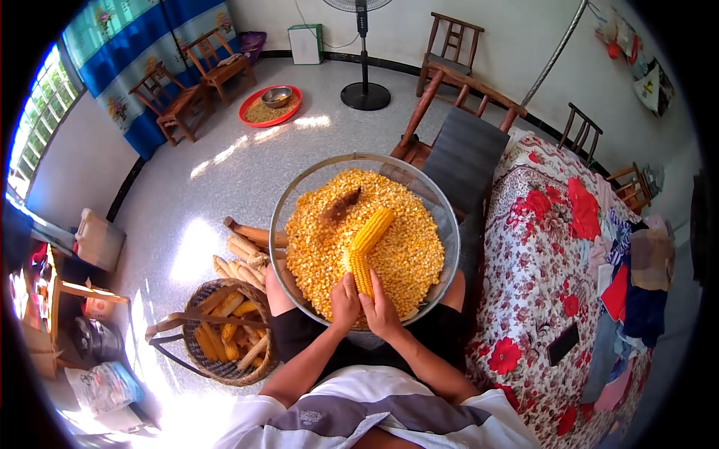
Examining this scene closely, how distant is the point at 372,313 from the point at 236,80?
211.8cm

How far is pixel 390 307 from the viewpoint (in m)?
0.465

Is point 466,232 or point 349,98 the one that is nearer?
point 466,232

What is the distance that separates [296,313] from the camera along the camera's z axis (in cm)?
51.4

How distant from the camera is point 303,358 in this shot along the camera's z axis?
39.9 centimetres

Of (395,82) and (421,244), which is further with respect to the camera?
(395,82)

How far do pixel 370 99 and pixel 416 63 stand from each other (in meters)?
0.529

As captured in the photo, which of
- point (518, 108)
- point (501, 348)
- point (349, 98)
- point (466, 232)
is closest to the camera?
point (501, 348)

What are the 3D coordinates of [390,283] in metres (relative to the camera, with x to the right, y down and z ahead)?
(0.084, 0.146, 0.573)

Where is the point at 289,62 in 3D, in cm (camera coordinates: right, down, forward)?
(-68.8, -166.2, 181.8)

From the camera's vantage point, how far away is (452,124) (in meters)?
0.756

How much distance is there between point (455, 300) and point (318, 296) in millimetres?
359

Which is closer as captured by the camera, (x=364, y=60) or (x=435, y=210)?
(x=435, y=210)

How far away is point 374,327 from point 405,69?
207.0cm

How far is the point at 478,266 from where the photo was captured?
837mm

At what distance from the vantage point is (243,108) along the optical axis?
55.69 inches

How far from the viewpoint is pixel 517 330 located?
0.469m

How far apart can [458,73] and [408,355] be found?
0.891m

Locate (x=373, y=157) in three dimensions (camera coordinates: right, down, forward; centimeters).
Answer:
(5.1, -21.5, 69.2)

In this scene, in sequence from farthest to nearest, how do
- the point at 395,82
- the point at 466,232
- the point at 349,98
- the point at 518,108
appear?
the point at 395,82 > the point at 349,98 > the point at 466,232 > the point at 518,108

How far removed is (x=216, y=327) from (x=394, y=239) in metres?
0.825

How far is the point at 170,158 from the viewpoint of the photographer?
124.8 centimetres

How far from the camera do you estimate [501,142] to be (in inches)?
27.19
